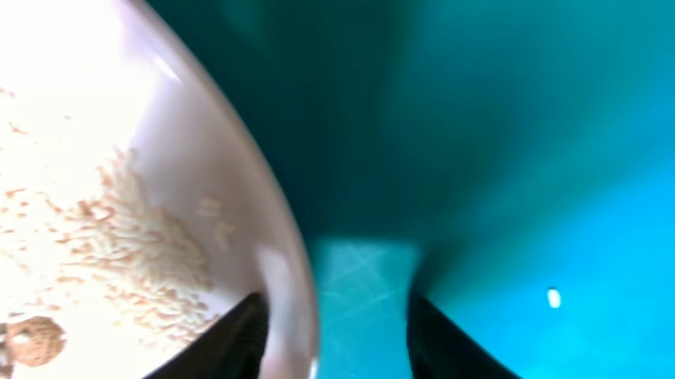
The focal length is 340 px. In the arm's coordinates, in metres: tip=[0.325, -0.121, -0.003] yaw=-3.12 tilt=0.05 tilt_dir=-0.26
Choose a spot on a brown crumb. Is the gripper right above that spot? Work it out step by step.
Brown crumb: pixel (26, 339)
Going straight down, the gripper lands at: (335, 304)
Error right in the picture ≈ -0.082 m
Error up in the picture ≈ -0.005 m
Picture right, in the arm's axes = (cos(yaw), sin(yaw)) = (cos(-3.12), sin(-3.12)) = (-1.000, -0.022)
Picture up, in the arm's axes = (-sin(yaw), cos(yaw)) = (0.022, -1.000)
Move = error right × picture right + error up × picture up = -0.082 × (-1.000, -0.022) + (-0.005) × (0.022, -1.000) = (0.082, 0.007) m
Goal = tip + move = (0.325, -0.121) + (0.082, 0.007) = (0.407, -0.114) m
Length of the move = √(0.082² + 0.007²) = 0.082 m
Lined up (within 0.02 m)? 0.082 ≥ 0.02, so no
